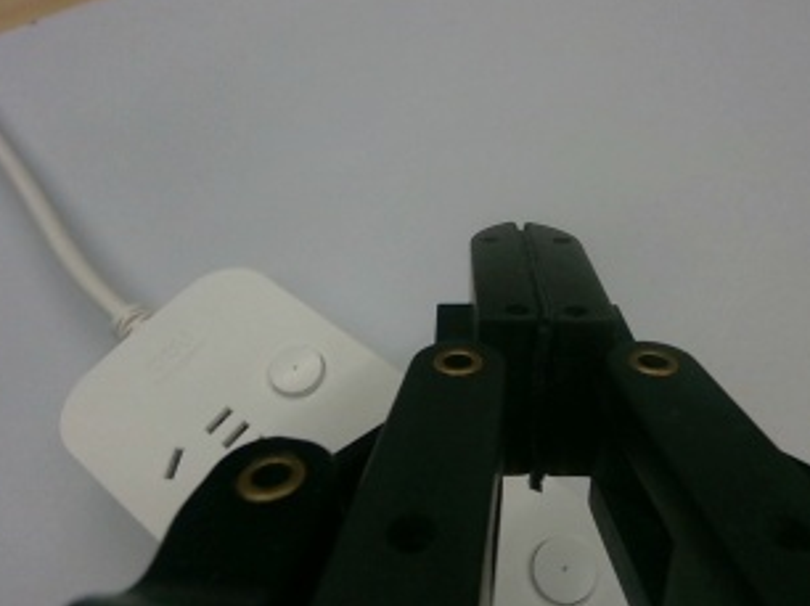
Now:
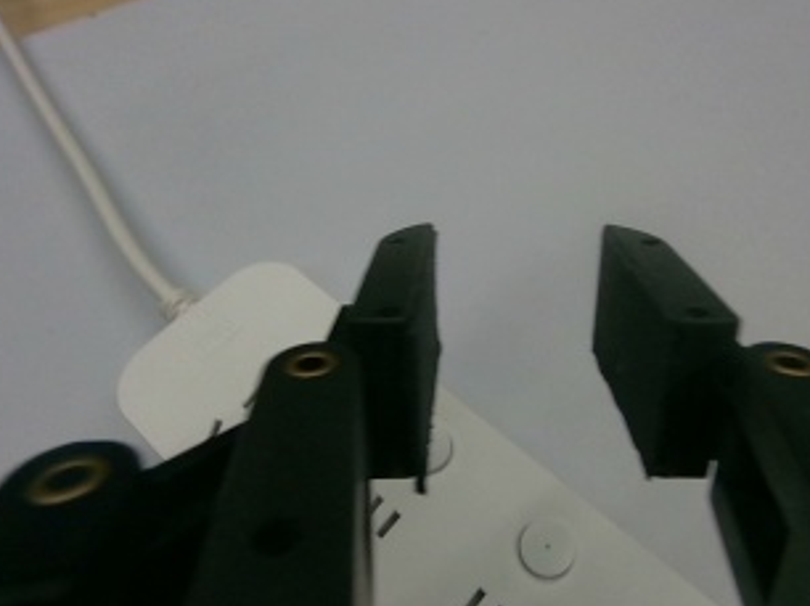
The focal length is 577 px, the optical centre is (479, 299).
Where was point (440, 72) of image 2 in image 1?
[410, 68]
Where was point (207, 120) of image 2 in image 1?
[162, 126]
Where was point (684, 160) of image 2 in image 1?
[671, 145]
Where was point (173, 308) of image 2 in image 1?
[125, 325]
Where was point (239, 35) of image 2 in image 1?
[194, 38]
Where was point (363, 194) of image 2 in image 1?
[335, 196]
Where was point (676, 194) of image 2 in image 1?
[666, 181]
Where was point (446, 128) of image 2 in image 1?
[419, 124]
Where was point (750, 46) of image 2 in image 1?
[728, 30]
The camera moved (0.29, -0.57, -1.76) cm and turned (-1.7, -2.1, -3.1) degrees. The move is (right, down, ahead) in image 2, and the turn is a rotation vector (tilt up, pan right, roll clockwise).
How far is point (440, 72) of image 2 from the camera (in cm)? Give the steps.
Same point in image 1: (410, 68)
Lens distortion: small
Without the rotation = (410, 68) rotated by (1.7, 2.1, 3.1) degrees = (444, 46)
Disparity in y = 46 - 72 = -26 px
Pixels from centre = 46 - 299 = -253 px
Depth = (focal length * move down - pixels from centre * move ahead) / disparity = (577 * (-0.57) - (-253) * (-1.76)) / (-26) = (-328.89 - 445.28) / (-26) = -774.17 / (-26) = 29.8 cm
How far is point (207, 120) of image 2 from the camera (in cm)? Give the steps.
Same point in image 1: (162, 126)
Lens distortion: small
Without the rotation = (162, 126) rotated by (1.7, 2.1, 3.1) degrees = (196, 94)
Disparity in y = 94 - 120 = -26 px
Pixels from centre = 94 - 299 = -205 px
Depth = (focal length * move down - pixels from centre * move ahead) / disparity = (577 * (-0.57) - (-205) * (-1.76)) / (-26) = (-328.89 - 360.8) / (-26) = -689.69 / (-26) = 26.5 cm
